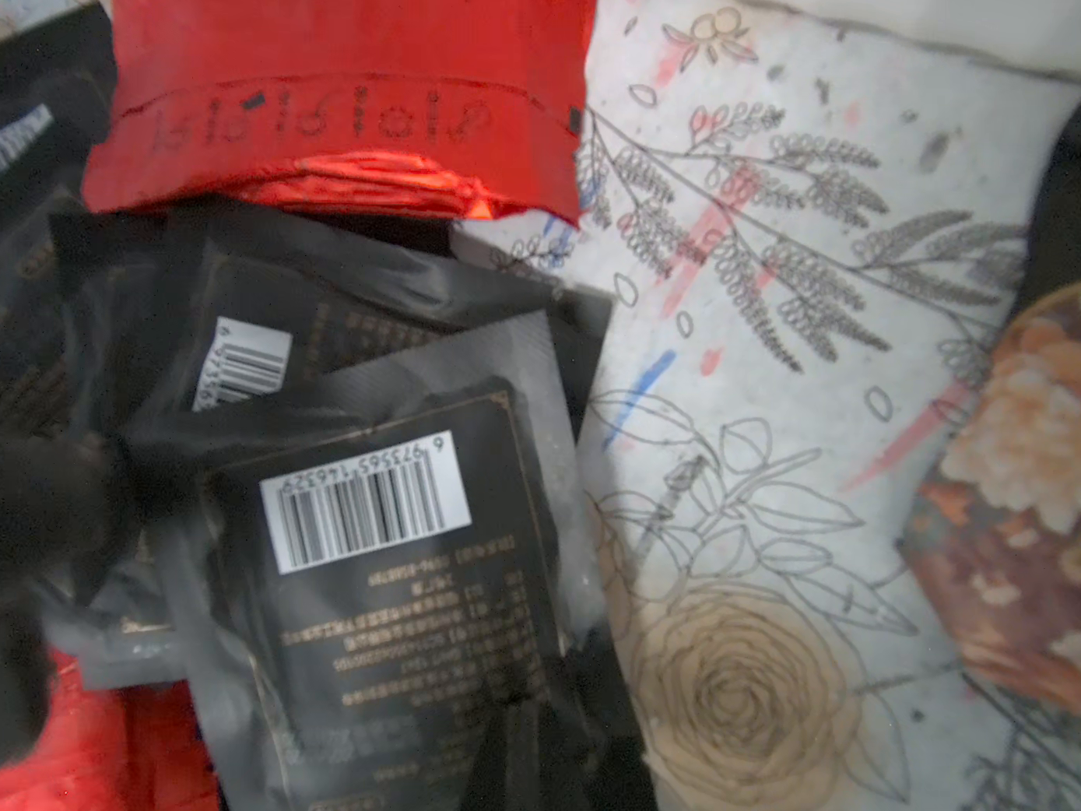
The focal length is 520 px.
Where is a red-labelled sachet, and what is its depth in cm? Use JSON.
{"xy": [317, 90], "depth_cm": 9.6}
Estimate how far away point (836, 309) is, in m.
0.091
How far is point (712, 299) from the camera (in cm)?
9.8
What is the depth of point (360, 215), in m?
0.110
